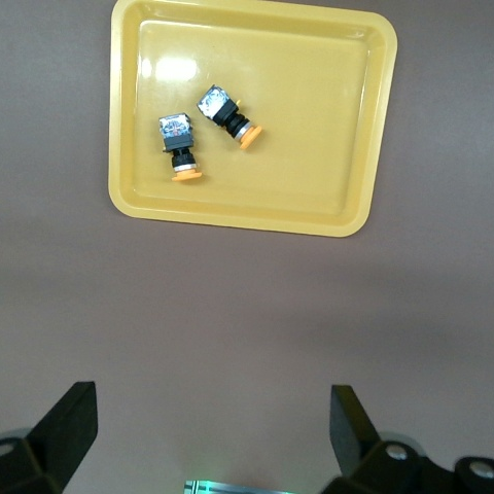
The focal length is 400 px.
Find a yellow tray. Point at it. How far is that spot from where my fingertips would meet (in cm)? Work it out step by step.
Where the fingertips would meet: pixel (217, 393), depth ≈ 16.4 cm
Yellow tray: pixel (312, 190), depth ≈ 53.0 cm
Forward = object depth - fingertip depth = 53.0 - 16.4 = 36.6 cm
Right of the fingertips ≈ 10.2 cm
Down from the fingertips ≈ -13.6 cm
Total distance = √(forward² + right² + down²) = √(36.6² + 10.2² + (-13.6)²) = 40.4 cm
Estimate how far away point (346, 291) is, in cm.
56.1
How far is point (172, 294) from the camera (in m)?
0.57
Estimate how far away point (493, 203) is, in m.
0.53
